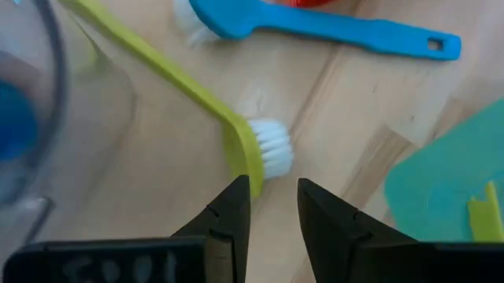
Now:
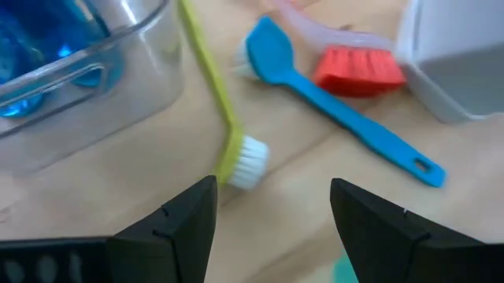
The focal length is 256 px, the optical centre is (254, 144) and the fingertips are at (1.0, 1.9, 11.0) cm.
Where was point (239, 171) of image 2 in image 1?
[269, 162]
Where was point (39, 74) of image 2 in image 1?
out of view
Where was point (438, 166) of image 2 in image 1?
[452, 35]
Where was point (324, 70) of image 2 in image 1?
out of view
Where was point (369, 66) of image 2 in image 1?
out of view
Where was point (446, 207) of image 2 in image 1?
[464, 78]
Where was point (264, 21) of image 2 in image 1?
out of view
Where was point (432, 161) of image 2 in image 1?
[445, 33]
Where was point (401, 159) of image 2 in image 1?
[413, 48]
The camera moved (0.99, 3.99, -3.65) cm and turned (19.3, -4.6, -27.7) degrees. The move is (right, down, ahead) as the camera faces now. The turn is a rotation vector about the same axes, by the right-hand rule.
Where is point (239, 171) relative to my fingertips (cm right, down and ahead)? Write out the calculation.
In image 1: (269, 162)
Lens distortion: small
Corrected for the turn = (269, 162) rotated by (-19.3, 4.6, 27.7) degrees = (258, 262)
Shift in y = 262 - 171 = 91 px
Pixels from centre = 262 - 144 = 118 px
Depth = (focal length * move down - pixels from centre * move ahead) / shift = (256 * 3.99 - 118 * (-3.65)) / 91 = (1021.44 - (-430.7)) / 91 = 1452.14 / 91 = 16.0 cm
Right of the camera = (x - centre x) * depth / focal length = (239 - 254) * 16.0 / 256 = -0.9 cm
Down from the camera = (y - centre y) * depth / focal length = (171 - 144) * 16.0 / 256 = 1.7 cm
From the fingertips = (right, down, depth) - fingertips = (-0.9, 1.7, 16.0) - (1.0, 1.9, 11.0) = (-1.9, -0.2, 5.0) cm
Between the fingers? no
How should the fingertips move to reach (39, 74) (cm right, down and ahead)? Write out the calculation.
In image 1: out of view, so can't triangulate
Depth by eye ~ 17.0 cm
Right of the camera ~ -14.5 cm
Down from the camera ~ -4.7 cm
From the fingertips = (right, down, depth) - fingertips = (-14.5, -4.7, 17.0) - (1.0, 1.9, 11.0) = (-15.5, -6.6, 6.0) cm
Between the fingers? no
